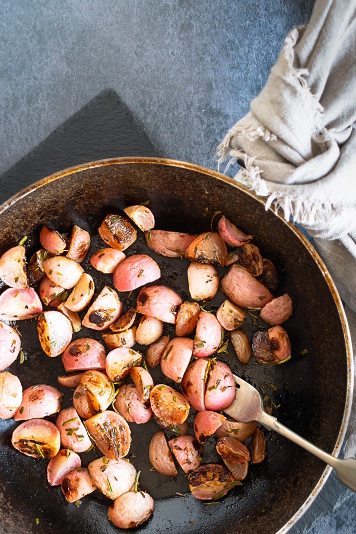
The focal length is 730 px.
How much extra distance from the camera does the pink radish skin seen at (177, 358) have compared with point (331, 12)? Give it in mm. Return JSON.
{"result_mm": 82}

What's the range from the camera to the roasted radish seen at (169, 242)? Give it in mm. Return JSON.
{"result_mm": 550}

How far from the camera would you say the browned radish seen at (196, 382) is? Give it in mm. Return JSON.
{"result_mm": 517}

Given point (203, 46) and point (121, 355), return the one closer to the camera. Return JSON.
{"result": "point (121, 355)"}

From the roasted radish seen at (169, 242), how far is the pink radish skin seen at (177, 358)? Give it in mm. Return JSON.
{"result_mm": 88}

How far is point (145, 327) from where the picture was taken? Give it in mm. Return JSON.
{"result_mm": 533}

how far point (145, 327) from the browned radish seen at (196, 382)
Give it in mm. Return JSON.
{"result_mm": 55}

